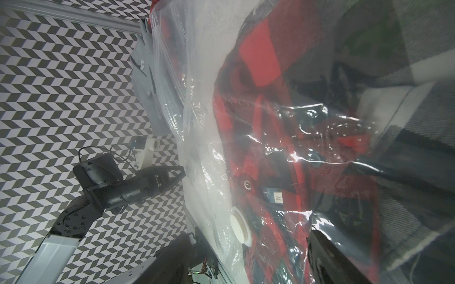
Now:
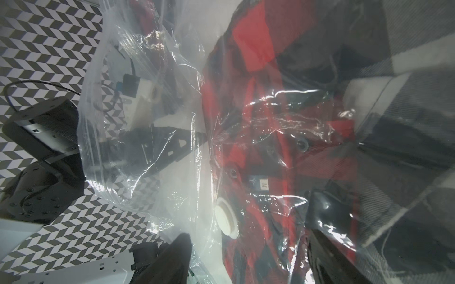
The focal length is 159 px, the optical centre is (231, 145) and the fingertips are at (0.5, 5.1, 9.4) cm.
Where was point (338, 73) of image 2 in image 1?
[350, 84]
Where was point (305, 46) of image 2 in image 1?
[314, 58]
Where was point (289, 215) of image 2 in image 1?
[304, 230]
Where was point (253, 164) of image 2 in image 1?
[266, 177]
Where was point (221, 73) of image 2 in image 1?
[230, 90]
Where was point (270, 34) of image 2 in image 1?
[277, 49]
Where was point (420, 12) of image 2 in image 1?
[442, 16]
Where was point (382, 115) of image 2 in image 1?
[403, 128]
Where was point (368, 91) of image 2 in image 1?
[385, 102]
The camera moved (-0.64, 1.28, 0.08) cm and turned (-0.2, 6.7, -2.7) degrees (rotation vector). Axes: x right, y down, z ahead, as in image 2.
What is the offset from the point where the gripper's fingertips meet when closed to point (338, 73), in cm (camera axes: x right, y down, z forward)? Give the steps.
Match in image 1: (350, 84)
Lens distortion: small
Without the rotation = (350, 84) rotated by (0.2, -6.7, 2.7) degrees = (326, 93)
Disparity in y = 93 - 73 = 20 px
Pixels from centre = 93 - 145 = -52 px
Depth = (focal length × move down - pixels from centre × move ahead) / disparity = (159 × 1.28 - (-52) × 0.08) / 20 = (203.52 - (-4.16)) / 20 = 207.68 / 20 = 10.4 cm
Right of the camera ≈ 7.0 cm
Down from the camera ≈ -4.4 cm
From the fingertips = (right, down, depth) - fingertips = (7.0, -4.4, 10.4) - (0.5, 5.1, 9.4) = (6.5, -9.5, 1.0) cm
Would closing now pinch that exact spot? no
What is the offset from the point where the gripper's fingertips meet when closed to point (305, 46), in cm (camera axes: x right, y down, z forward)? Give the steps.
Match in image 1: (314, 58)
Lens distortion: small
Without the rotation = (314, 58) rotated by (0.2, -6.7, 2.7) degrees = (295, 65)
Disparity in y = 65 - 46 = 19 px
Pixels from centre = 65 - 145 = -80 px
Depth = (focal length × move down - pixels from centre × move ahead) / disparity = (159 × 1.28 - (-80) × 0.08) / 19 = (203.52 - (-6.4)) / 19 = 209.92 / 19 = 11.0 cm
Right of the camera ≈ 5.2 cm
Down from the camera ≈ -6.4 cm
From the fingertips = (right, down, depth) - fingertips = (5.2, -6.4, 11.0) - (0.5, 5.1, 9.4) = (4.7, -11.5, 1.6) cm
Would closing now pinch that exact spot? no
